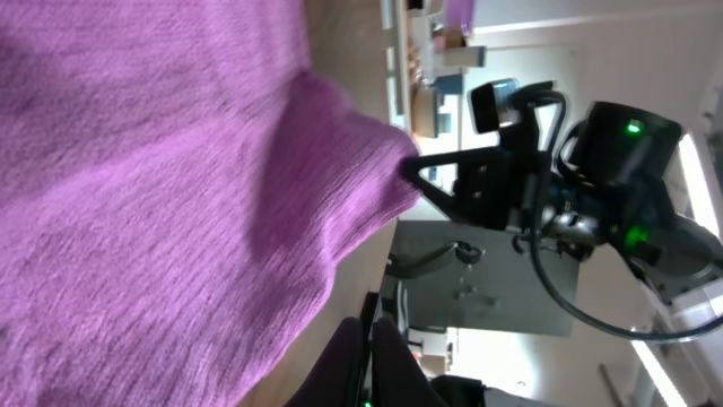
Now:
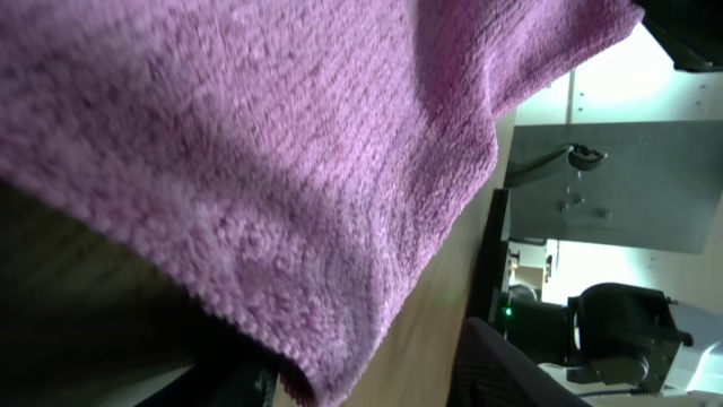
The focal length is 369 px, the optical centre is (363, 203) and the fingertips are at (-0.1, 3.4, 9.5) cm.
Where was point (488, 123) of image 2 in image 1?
[323, 268]
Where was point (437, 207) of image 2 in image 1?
[272, 337]
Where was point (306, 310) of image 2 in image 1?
out of view
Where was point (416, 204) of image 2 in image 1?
[253, 335]
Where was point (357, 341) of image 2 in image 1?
out of view
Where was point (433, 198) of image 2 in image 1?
[268, 330]
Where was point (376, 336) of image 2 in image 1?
out of view
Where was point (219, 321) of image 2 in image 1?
out of view
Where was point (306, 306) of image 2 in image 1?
out of view
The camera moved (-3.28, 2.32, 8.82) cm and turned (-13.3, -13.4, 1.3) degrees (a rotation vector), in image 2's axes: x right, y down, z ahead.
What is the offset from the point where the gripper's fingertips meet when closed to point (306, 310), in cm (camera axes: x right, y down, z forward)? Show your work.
Same point in image 1: out of view, so can't triangulate
Depth by eye ≈ 10.0 cm
Right of the camera = (x - centre x) * depth / focal length = (306 - 363) * 10.0 / 369 = -1.5 cm
Down from the camera = (y - centre y) * depth / focal length = (310 - 203) * 10.0 / 369 = 2.9 cm
From the fingertips = (right, down, depth) - fingertips = (-1.5, 2.9, 10.0) - (-0.1, 3.4, 9.5) = (-1.4, -0.5, 0.5) cm
Would the fingertips close on that exact spot? maybe
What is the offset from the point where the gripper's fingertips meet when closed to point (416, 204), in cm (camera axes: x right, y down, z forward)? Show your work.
Same point in image 1: (253, 335)
Lens distortion: small
Without the rotation = (253, 335) rotated by (13.3, 13.4, -1.3) degrees = (348, 242)
Disparity in x = 348 - 416 = -68 px
Pixels from centre = 348 - 363 = -15 px
Depth = (focal length * move right - pixels from centre * move ahead) / disparity = (369 * (-3.28) - (-15) * 8.82) / (-68) = (-1210.32 - (-132.3)) / (-68) = -1078.02 / (-68) = 15.9 cm
Right of the camera = (x - centre x) * depth / focal length = (416 - 363) * 15.9 / 369 = 2.3 cm
Down from the camera = (y - centre y) * depth / focal length = (204 - 203) * 15.9 / 369 = 0.0 cm
From the fingertips = (right, down, depth) - fingertips = (2.3, 0.0, 15.9) - (-0.1, 3.4, 9.5) = (2.4, -3.4, 6.4) cm
Would the fingertips close on that exact spot? no
